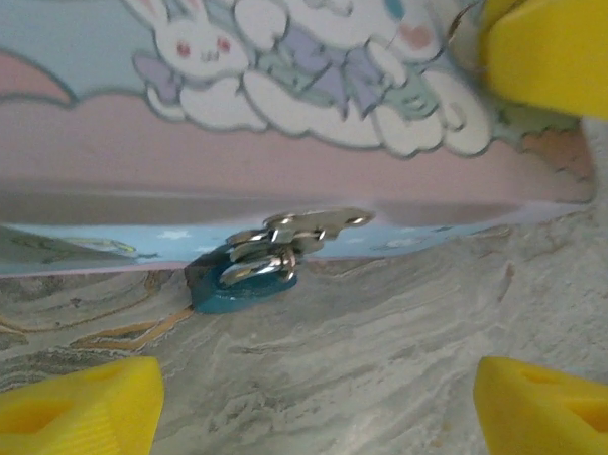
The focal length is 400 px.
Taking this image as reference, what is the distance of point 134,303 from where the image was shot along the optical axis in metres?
0.113

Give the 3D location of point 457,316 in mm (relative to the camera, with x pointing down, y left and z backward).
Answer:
(39, -67, -173)

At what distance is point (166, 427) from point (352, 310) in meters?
0.073

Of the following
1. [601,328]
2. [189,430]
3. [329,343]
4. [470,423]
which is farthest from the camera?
[601,328]

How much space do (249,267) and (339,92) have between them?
0.044m

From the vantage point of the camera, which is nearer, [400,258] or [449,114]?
[449,114]

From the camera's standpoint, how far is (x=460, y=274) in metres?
0.181

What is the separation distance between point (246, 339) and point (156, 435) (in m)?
0.036

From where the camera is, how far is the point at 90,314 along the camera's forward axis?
0.107 metres

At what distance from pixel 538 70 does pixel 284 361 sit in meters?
0.106

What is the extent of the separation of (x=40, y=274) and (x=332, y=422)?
0.099 metres

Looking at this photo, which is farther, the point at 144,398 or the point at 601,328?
the point at 601,328

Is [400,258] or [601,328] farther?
[601,328]

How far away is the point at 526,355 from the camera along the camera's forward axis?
18.7cm

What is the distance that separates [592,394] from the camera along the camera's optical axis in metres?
0.070

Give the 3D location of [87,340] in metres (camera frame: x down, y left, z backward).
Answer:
(0.030, 0.058, -0.105)

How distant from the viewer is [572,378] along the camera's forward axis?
0.252ft

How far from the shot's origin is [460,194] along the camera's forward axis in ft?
0.260

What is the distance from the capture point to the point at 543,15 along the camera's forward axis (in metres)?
0.064

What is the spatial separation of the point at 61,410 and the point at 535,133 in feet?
0.382

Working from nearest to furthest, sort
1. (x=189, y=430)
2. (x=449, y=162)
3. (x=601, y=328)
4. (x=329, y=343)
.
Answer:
1. (x=449, y=162)
2. (x=189, y=430)
3. (x=329, y=343)
4. (x=601, y=328)

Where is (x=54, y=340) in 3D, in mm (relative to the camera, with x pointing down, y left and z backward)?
(29, 65, -102)

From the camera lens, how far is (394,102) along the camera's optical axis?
76 mm
